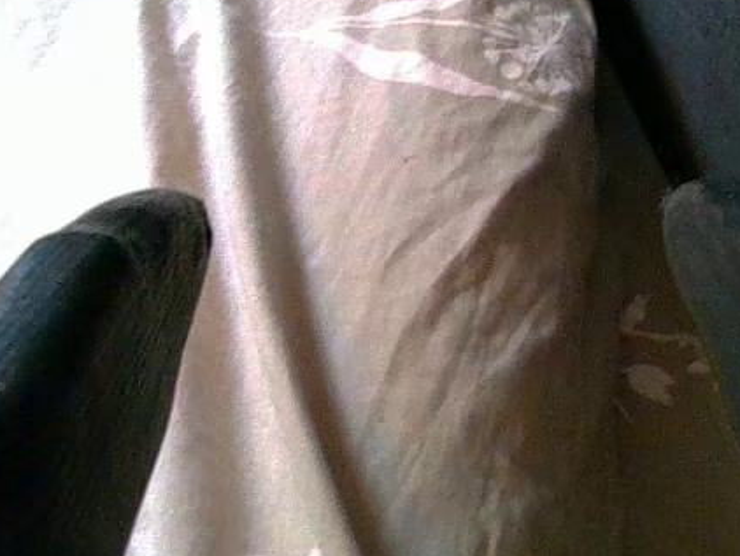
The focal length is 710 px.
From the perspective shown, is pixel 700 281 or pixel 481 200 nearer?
pixel 700 281

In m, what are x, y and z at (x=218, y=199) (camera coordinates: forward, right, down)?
(0.208, -0.044, -0.023)

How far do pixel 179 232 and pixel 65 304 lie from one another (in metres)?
0.026

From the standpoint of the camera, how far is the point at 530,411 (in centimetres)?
18.1

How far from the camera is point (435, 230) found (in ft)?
0.650

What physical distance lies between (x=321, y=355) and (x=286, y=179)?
59 mm

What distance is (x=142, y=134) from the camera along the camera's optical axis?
0.231 m

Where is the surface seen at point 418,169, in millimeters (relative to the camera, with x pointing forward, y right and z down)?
(209, 14, -33)

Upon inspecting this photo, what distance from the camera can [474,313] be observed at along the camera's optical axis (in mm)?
187

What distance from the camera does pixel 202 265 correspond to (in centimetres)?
10.5

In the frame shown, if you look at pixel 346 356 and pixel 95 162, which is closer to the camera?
pixel 346 356

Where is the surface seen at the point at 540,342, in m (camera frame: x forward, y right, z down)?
(0.190, 0.047, 0.018)

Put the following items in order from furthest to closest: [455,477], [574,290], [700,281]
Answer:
[574,290]
[455,477]
[700,281]

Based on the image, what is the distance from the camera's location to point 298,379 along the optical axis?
6.95 inches

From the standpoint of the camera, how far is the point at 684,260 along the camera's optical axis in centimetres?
9.6

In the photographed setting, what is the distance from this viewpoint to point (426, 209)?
20.1 centimetres

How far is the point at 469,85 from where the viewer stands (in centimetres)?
22.5

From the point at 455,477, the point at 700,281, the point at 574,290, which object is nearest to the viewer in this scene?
the point at 700,281

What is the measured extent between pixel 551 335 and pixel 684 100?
14.3 centimetres

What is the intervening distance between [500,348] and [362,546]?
60 mm

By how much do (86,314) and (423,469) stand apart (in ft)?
0.370

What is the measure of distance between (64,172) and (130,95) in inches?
1.35
